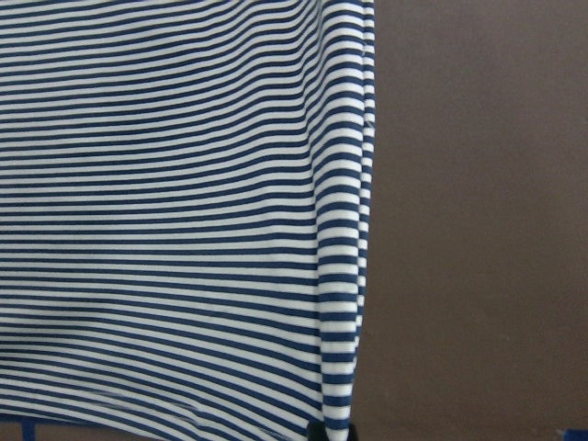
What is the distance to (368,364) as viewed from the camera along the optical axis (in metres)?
0.247

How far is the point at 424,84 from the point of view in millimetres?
239

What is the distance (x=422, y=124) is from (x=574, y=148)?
0.081 metres

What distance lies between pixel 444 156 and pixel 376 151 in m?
0.038

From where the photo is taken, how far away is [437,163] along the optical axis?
239mm

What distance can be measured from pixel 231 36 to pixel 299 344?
163 millimetres

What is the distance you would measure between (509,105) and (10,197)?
0.276m

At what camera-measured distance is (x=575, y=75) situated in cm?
22.7

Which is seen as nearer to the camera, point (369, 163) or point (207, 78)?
point (369, 163)

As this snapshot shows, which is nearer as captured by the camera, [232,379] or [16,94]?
[232,379]

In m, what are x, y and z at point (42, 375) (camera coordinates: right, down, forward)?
(-0.132, 0.082, 0.221)

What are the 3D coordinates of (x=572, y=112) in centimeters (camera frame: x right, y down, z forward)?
(14.9, -5.7, 22.7)

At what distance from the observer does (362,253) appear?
0.168 m

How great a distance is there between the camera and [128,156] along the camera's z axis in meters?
0.227

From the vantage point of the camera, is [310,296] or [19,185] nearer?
[310,296]

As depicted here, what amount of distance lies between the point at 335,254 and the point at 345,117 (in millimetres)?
56

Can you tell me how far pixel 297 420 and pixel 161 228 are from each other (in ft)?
0.371

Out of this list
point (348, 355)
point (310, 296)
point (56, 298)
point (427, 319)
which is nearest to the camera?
point (348, 355)

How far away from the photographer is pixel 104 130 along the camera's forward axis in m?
0.230

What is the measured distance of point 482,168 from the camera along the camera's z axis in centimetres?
23.5

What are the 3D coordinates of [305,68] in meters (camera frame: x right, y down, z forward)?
(0.005, -0.072, 0.203)

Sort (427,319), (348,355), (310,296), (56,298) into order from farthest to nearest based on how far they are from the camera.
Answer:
(427,319) > (56,298) > (310,296) > (348,355)

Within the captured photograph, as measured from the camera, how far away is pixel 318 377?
0.580ft
